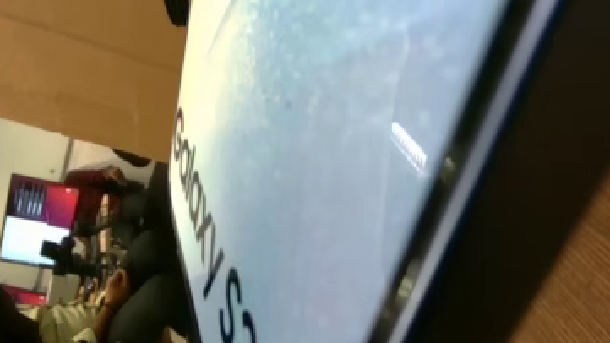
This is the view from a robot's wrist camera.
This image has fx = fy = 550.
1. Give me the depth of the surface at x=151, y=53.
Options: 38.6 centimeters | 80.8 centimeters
80.8 centimeters
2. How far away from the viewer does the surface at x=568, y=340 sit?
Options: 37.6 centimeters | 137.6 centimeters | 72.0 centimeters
37.6 centimeters
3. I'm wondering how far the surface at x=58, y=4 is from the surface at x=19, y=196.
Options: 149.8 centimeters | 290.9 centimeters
290.9 centimeters
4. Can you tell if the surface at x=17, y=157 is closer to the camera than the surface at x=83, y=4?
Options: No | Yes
No
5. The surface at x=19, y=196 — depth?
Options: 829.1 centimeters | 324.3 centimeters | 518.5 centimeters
324.3 centimeters
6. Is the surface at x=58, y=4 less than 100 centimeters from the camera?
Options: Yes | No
Yes
